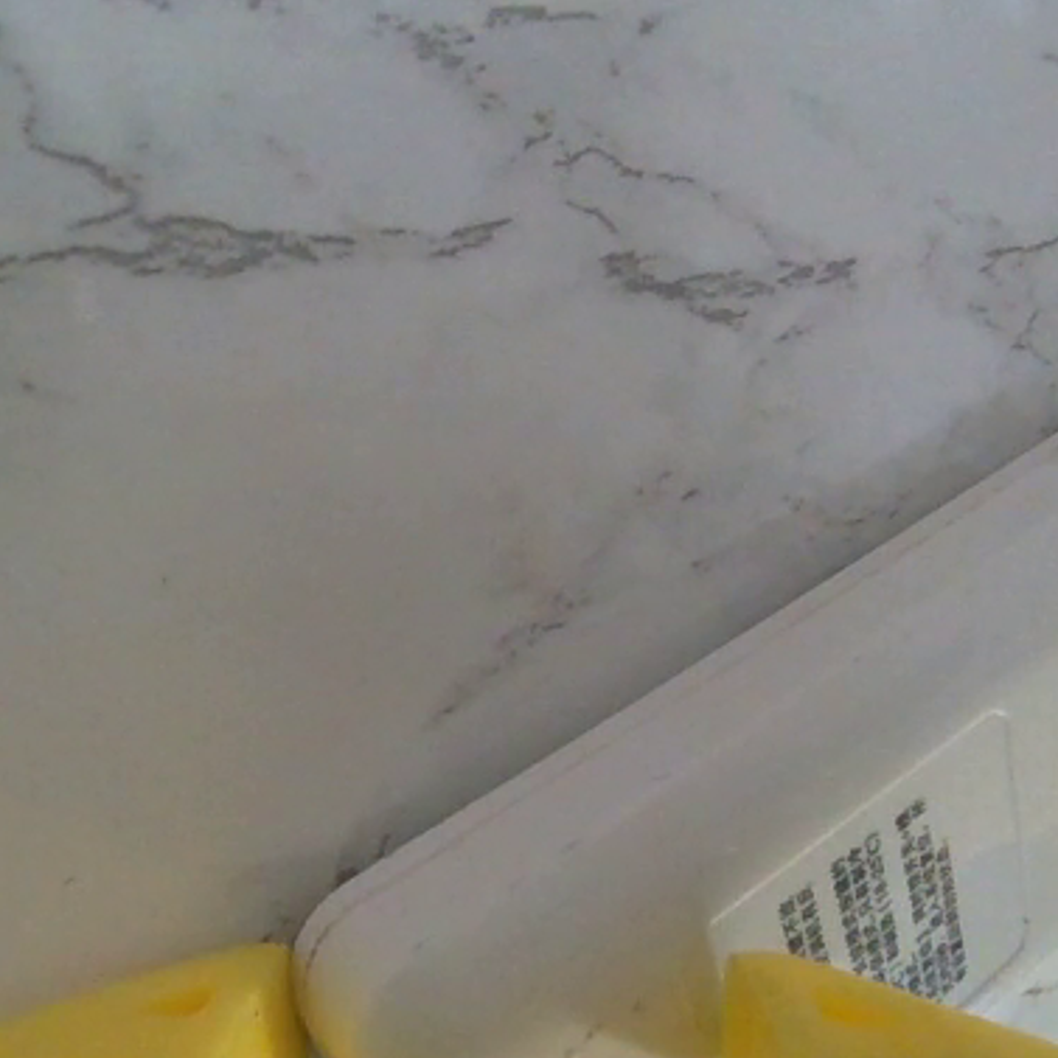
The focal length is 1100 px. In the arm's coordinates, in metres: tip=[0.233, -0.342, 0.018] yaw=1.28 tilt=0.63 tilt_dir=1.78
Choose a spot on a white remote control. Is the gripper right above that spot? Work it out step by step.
White remote control: pixel (733, 806)
Spot straight below the gripper: (515, 1005)
Offset right in the image: about 0.014 m
Offset up in the image: about 0.019 m
Image right, in the arm's axes = (cos(yaw), sin(yaw)) = (cos(1.28), sin(1.28)) = (0.287, 0.958)
Image up, in the arm's axes = (-sin(yaw), cos(yaw)) = (-0.958, 0.287)
Move = offset right * image right + offset up * image up = 0.014 * (0.287, 0.958) + 0.019 * (-0.958, 0.287) = (-0.014, 0.019) m
New position = tip + move = (0.233, -0.342) + (-0.014, 0.019) = (0.219, -0.323) m
Length of the move = sqrt((-0.014)^2 + 0.019^2) = 0.024 m
Lined up (within 0.02 m)? 0.024 >= 0.02, so no
